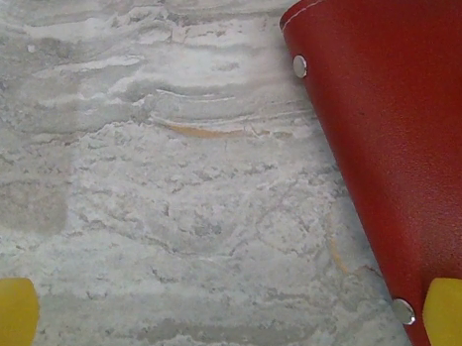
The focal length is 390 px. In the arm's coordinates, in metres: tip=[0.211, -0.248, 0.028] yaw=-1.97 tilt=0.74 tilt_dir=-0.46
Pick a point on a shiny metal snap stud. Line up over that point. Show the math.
Shiny metal snap stud: pixel (402, 308)
Spot straight below the gripper: (227, 298)
Offset right in the image ≈ 0.044 m
Offset up in the image ≈ -0.002 m
Image right, in the arm's axes = (cos(yaw), sin(yaw)) = (cos(-1.97), sin(-1.97)) = (-0.389, -0.921)
Image up, in the arm's axes = (-sin(yaw), cos(yaw)) = (0.921, -0.389)
Move = offset right × image right + offset up × image up = 0.044 × (-0.389, -0.921) + (-0.002) × (0.921, -0.389) = (-0.019, -0.040) m
Target = tip + move = (0.211, -0.248) + (-0.019, -0.040) = (0.192, -0.288) m
Distance to move = √((-0.019)² + (-0.040)²) = 0.044 m
Lined up already (within 0.02 m)? 0.044 ≥ 0.02, so no
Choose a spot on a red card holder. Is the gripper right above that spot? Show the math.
Red card holder: pixel (408, 55)
Spot straight below the gripper: (227, 298)
Offset right in the image ≈ 0.049 m
Offset up in the image ≈ 0.065 m
Image right, in the arm's axes = (cos(yaw), sin(yaw)) = (cos(-1.97), sin(-1.97)) = (-0.389, -0.921)
Image up, in the arm's axes = (-sin(yaw), cos(yaw)) = (0.921, -0.389)
Move = offset right × image right + offset up × image up = 0.049 × (-0.389, -0.921) + 0.065 × (0.921, -0.389) = (0.041, -0.070) m
Target = tip + move = (0.211, -0.248) + (0.041, -0.070) = (0.252, -0.318) m
Distance to move = √(0.041² + (-0.070)²) = 0.081 m
Lined up (within 0.02 m)? 0.081 ≥ 0.02, so no
